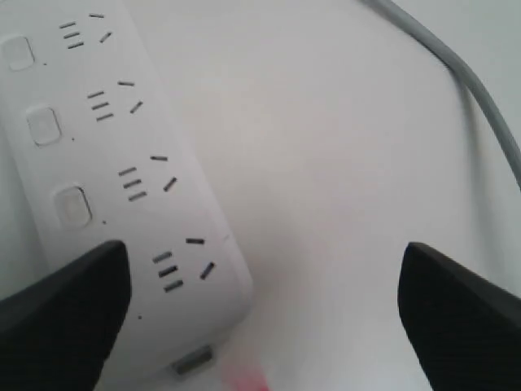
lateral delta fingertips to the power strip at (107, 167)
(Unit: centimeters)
6.7 cm left

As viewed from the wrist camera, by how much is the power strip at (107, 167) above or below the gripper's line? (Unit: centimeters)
1.7 cm up

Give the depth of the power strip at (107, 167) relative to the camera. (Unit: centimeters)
17.4 cm

